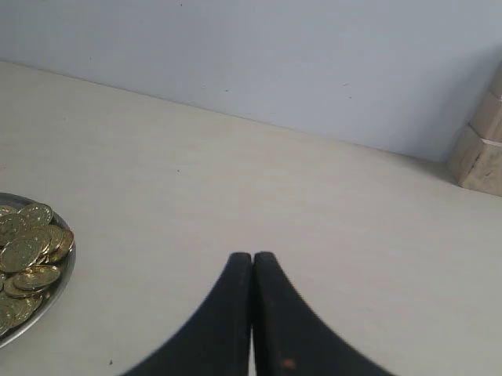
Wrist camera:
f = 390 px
The left/right gap between the gripper fingers and the plate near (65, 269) measures 15.1 centimeters to the left.
Depth-wise, along the approach, the plate lies in front of the fingers by 17.3 centimeters.
